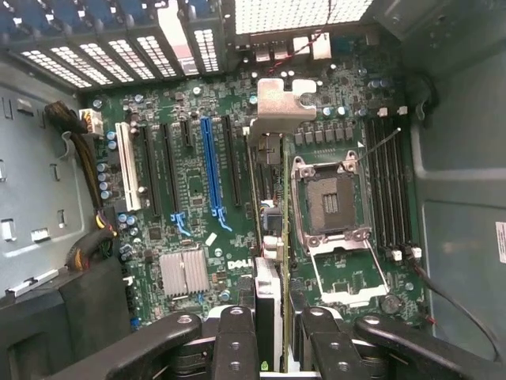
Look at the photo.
Measured from the camera, the motherboard at pixel (199,230) is 31.7 cm away.
Along the camera's viewing axis, the open CPU socket at pixel (331,202) is 32.0 cm out.
From where the picture was taken, the surface at (150,280) is about 31.7 cm away.
